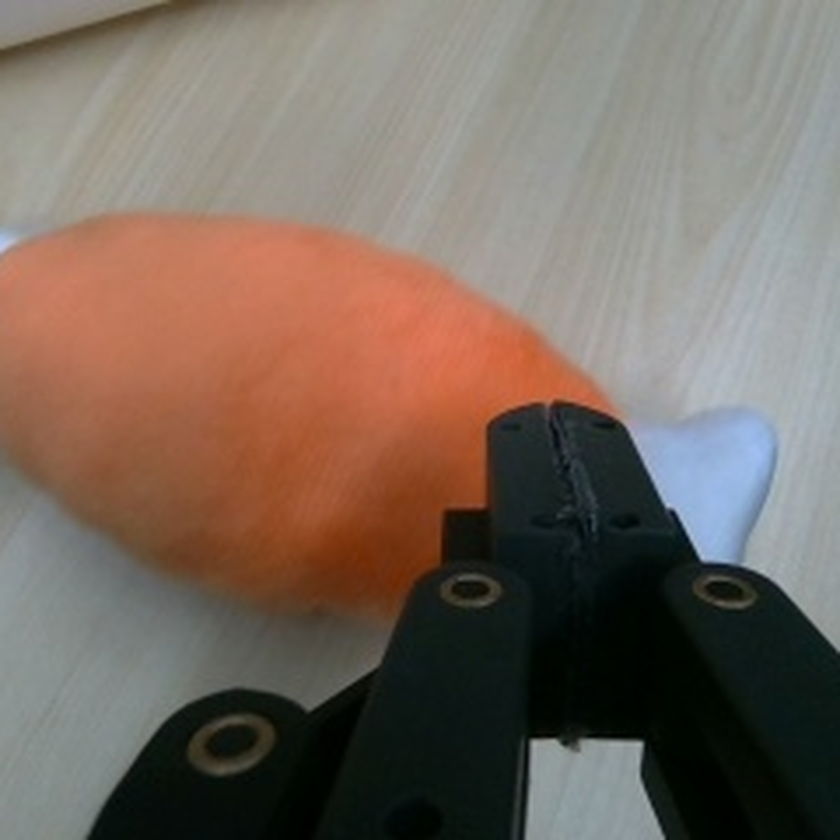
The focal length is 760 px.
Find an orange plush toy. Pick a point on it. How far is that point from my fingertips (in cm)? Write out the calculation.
Where the fingertips would meet: pixel (548, 470), depth ≈ 11.4 cm
Orange plush toy: pixel (239, 376), depth ≈ 12.9 cm
Ahead = object depth - fingertip depth = 12.9 - 11.4 = 1.5 cm
Right of the fingertips ≈ -5.1 cm
Down from the fingertips ≈ -1.5 cm
Straight-line distance = sqrt(ahead^2 + right^2 + down^2) = sqrt(1.5^2 + (-5.1)^2 + (-1.5)^2) = 5.5 cm
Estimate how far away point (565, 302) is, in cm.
19.6
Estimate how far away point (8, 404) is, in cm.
13.2
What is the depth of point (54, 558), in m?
0.161
